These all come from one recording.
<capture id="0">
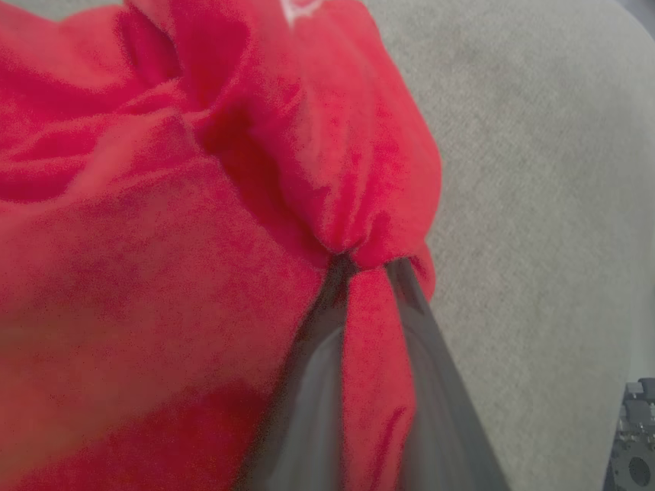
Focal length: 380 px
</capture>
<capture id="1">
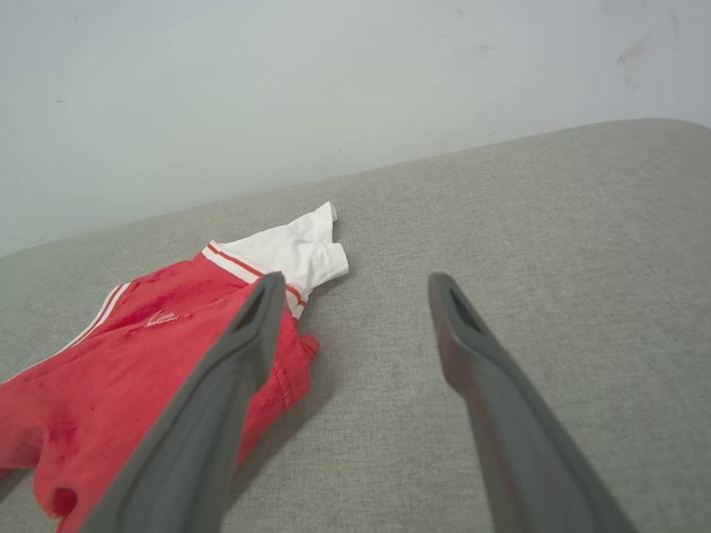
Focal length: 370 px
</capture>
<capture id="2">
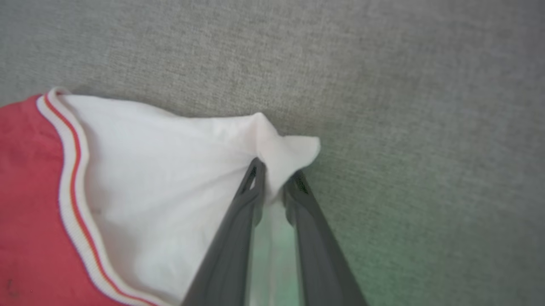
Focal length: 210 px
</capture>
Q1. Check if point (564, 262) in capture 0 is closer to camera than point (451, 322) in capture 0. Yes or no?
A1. No

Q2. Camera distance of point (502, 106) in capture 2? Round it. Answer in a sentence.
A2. Point (502, 106) in capture 2 has a depth from the camera of 8 cm.

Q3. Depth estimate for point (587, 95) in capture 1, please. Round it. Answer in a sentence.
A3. The distance between the lens and point (587, 95) in capture 1 is 51 cm.

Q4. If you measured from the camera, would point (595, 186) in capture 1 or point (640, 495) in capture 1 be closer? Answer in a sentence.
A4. Looking at point (595, 186) in capture 1 and point (640, 495) in capture 1, what sits nearer the lens is point (640, 495) in capture 1.

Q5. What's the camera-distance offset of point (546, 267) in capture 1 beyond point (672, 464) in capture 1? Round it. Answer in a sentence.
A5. How much farther point (546, 267) in capture 1 is than point (672, 464) in capture 1 from the camera: 9 cm.

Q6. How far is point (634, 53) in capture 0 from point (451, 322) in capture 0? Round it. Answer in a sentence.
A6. The Euclidean distance from point (634, 53) in capture 0 to point (451, 322) in capture 0 measures 28 cm.

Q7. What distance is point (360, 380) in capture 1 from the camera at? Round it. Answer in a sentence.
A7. The picture puts point (360, 380) in capture 1 at a depth of 22 cm.

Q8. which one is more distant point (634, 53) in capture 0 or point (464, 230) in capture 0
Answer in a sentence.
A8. Looking at point (634, 53) in capture 0 and point (464, 230) in capture 0, the one further back is point (634, 53) in capture 0.

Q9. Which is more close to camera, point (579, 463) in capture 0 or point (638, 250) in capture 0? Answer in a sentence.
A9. Between point (638, 250) in capture 0 and point (579, 463) in capture 0, the nearer to the camera turns out to be point (579, 463) in capture 0.

